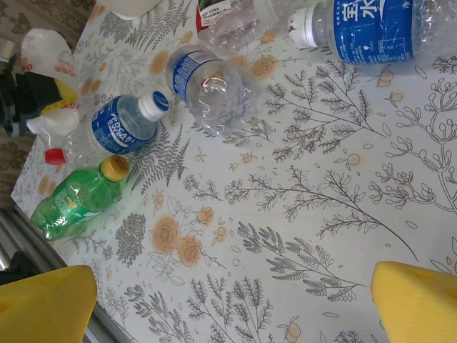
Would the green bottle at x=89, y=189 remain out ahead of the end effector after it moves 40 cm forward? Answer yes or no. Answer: No.
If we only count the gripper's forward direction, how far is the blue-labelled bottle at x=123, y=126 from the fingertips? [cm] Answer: Roughly 23.8 cm.
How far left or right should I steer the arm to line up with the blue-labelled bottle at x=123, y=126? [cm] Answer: Left by 12.1 cm.
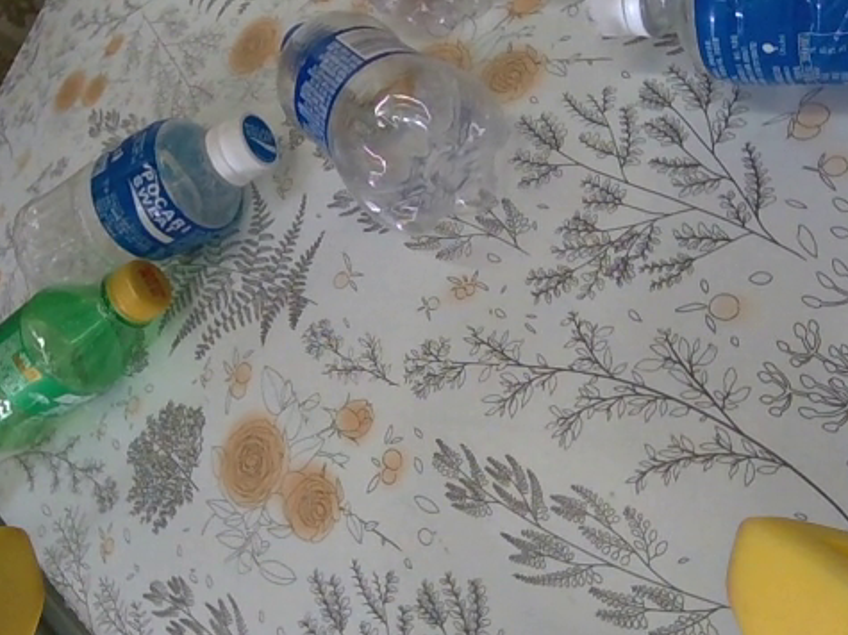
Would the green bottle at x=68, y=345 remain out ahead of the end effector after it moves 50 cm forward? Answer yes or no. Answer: No.
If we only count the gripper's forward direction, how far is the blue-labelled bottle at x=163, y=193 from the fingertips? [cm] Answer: Roughly 25.1 cm.
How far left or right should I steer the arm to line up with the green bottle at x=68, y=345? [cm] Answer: Left by 15.4 cm.
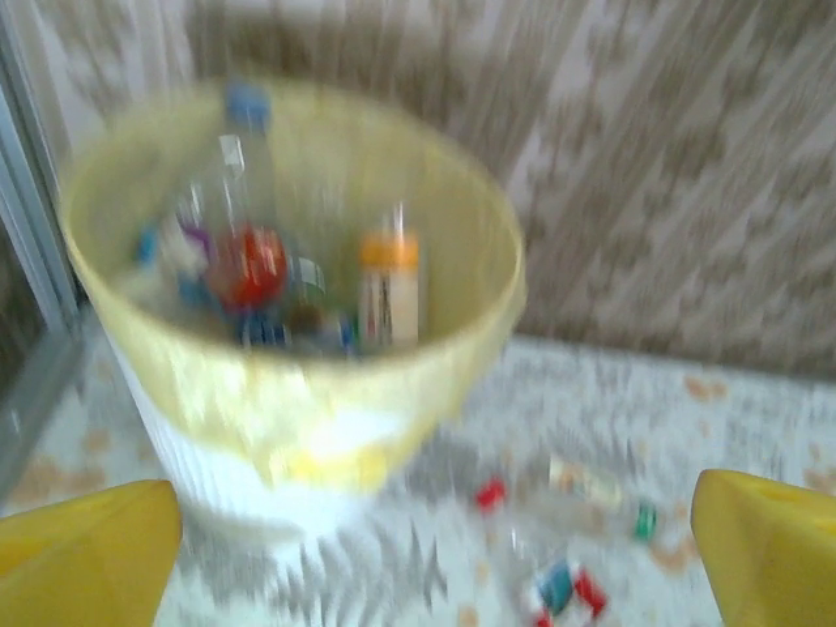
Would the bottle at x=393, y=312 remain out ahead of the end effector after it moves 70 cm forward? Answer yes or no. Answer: No.
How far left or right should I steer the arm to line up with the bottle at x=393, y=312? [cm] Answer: Left by 2.5 cm.
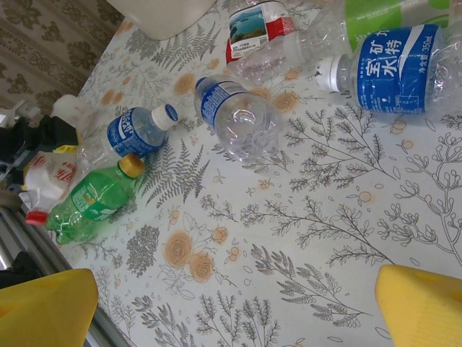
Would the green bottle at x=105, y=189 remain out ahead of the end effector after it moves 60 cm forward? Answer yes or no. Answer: No.
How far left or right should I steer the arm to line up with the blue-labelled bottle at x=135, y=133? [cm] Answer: Left by 12.3 cm.
